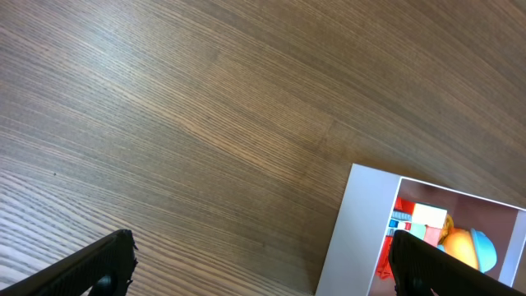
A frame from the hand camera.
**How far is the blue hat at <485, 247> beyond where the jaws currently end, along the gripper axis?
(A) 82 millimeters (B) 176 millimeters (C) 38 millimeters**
B

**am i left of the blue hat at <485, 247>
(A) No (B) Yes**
B

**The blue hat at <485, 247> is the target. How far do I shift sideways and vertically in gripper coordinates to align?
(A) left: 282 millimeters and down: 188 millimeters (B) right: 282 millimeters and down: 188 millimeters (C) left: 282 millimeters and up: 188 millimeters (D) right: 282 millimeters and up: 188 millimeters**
B

